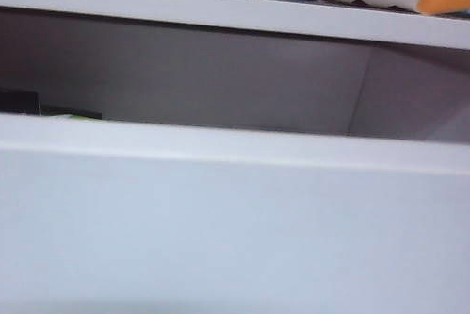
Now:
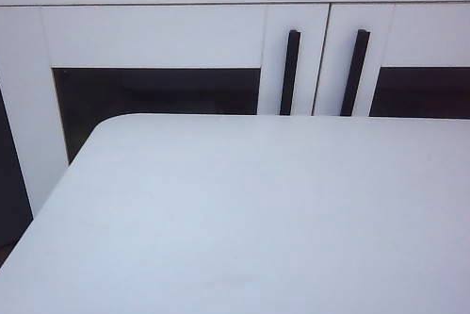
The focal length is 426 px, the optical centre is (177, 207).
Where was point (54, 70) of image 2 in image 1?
out of view
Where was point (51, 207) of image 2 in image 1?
out of view
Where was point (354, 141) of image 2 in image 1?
out of view
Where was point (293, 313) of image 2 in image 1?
out of view
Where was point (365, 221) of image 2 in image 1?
out of view
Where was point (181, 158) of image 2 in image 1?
out of view
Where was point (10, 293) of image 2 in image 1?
out of view
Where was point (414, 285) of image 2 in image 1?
out of view
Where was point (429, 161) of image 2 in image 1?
out of view
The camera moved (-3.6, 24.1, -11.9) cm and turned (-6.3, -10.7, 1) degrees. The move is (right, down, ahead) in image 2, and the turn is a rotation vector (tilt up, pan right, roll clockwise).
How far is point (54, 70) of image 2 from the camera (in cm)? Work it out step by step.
Match in image 1: out of view, so can't triangulate
Depth ≈ 53.2 cm
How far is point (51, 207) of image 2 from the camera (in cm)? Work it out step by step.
Match in image 1: out of view, so can't triangulate
Depth ≈ 34.6 cm
